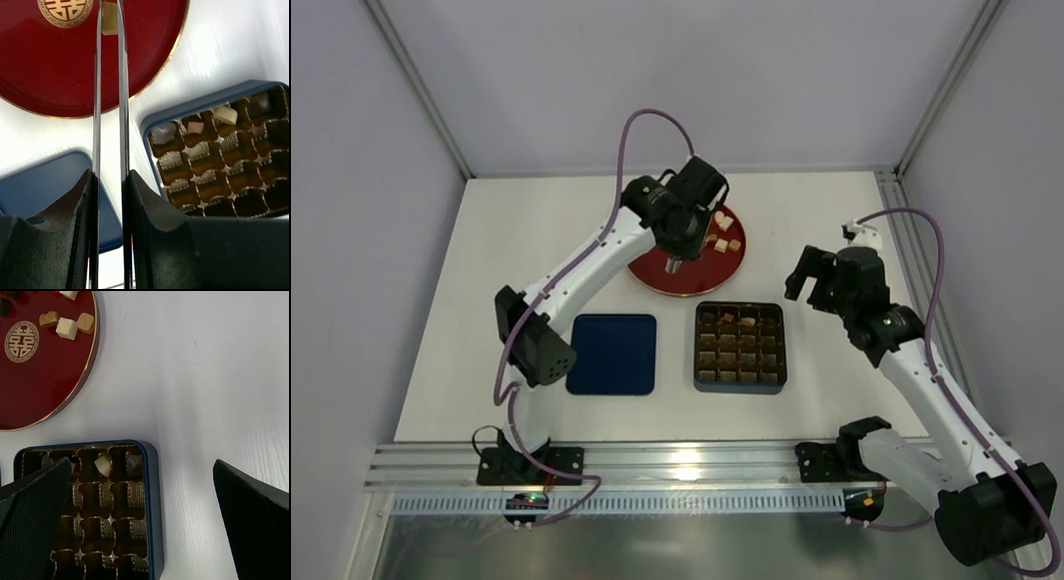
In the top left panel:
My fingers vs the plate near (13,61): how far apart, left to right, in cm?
Left: 13.5 cm.
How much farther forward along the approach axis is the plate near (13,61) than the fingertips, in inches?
8.4 in.
